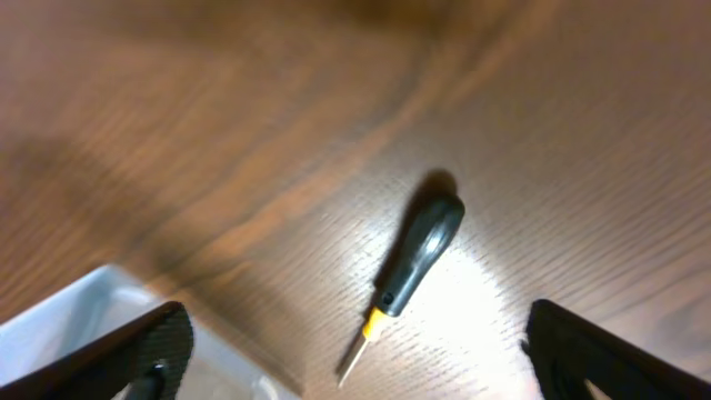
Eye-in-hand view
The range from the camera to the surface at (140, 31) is 17.0 centimeters.
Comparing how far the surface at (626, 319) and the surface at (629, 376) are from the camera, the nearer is the surface at (629, 376).
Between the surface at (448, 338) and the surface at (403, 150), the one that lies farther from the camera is the surface at (448, 338).
